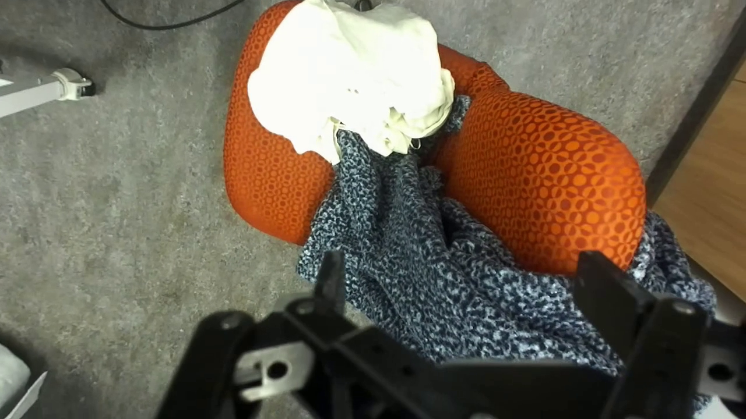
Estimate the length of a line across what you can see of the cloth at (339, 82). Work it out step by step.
Physical span ≈ 38.0 cm
Opposite edges: (250, 76), (453, 90)
Apparent span = √((453 - 250)² + (90 - 76)²) = 203 px
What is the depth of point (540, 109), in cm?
51.3
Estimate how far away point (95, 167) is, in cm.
146.8
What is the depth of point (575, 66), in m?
1.286
